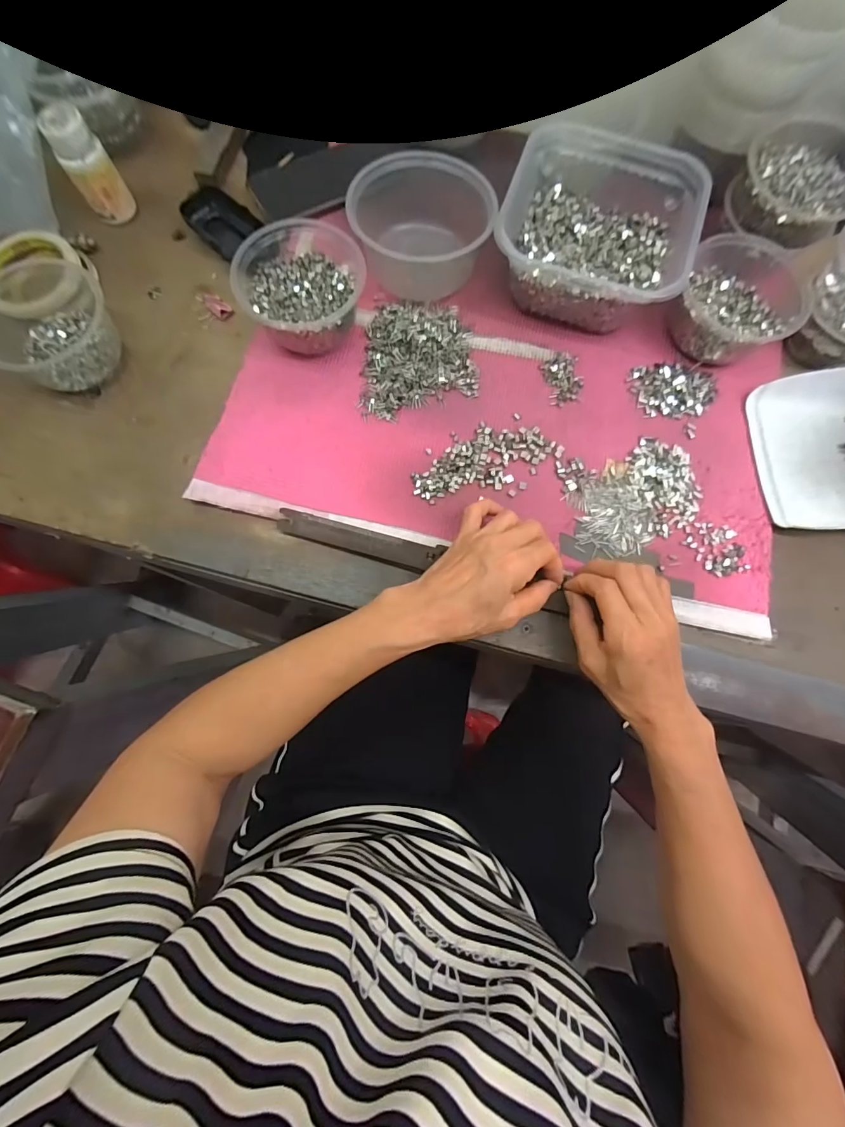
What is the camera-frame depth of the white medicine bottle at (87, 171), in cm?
44.5
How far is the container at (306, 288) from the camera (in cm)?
41.4
